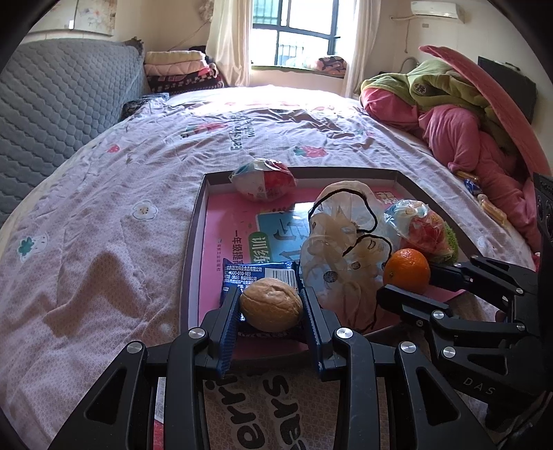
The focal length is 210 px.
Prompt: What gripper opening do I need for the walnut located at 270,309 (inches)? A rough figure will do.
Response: 1 in.

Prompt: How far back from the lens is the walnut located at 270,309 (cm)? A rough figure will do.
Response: 10 cm.

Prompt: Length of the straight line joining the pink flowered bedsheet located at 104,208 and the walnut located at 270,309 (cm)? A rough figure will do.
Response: 27 cm.

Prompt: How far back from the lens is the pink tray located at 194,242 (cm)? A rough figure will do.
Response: 18 cm.

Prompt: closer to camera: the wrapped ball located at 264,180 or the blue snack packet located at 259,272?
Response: The blue snack packet.

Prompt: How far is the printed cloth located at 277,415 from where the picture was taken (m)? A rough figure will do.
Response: 0.10 m.

